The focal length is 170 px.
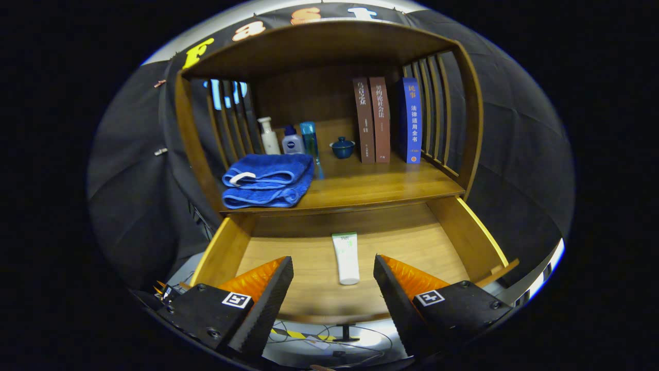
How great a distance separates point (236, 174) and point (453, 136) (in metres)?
0.95

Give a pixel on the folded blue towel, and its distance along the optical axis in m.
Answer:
[270, 180], 0.312 m

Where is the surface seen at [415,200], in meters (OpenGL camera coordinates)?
(0.150, -0.017, -0.285)

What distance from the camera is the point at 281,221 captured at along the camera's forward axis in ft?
1.44

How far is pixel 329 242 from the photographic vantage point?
0.36 meters

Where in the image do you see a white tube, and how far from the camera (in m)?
(346, 257), 0.308 m

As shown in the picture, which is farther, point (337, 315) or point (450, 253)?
point (450, 253)

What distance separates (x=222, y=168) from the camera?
0.95 metres

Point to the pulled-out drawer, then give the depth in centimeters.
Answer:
(466,237), 24.1 centimeters

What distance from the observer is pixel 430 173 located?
1.161 ft

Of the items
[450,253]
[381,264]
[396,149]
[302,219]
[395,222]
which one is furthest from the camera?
[396,149]

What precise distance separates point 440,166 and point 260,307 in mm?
449

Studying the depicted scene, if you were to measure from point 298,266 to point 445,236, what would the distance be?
0.34 meters

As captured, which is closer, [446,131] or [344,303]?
[344,303]

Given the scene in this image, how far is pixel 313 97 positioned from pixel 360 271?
573 millimetres

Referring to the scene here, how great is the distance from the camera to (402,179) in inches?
13.68

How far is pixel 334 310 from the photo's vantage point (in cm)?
22.0

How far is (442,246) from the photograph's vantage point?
11.50 inches

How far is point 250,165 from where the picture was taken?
0.35 meters

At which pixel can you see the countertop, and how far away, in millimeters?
(370, 185), 339 millimeters

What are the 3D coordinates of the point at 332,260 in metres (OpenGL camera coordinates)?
(-0.002, -0.160, -0.317)
